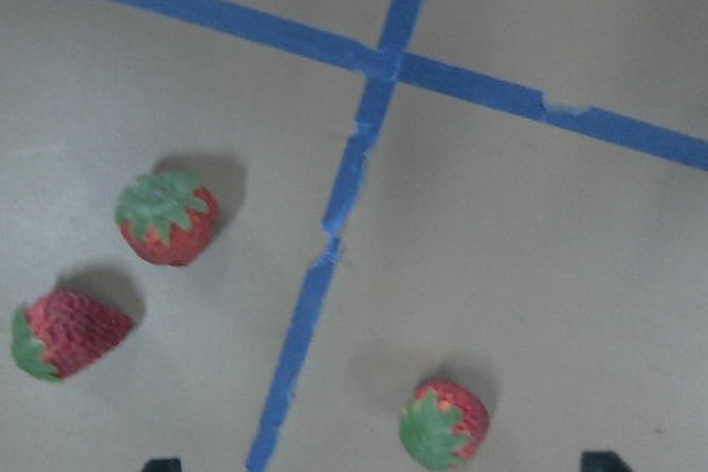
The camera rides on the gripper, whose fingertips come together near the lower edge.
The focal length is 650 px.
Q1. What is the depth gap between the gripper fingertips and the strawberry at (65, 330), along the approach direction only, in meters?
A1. 0.059

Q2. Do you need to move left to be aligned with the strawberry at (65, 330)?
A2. Yes

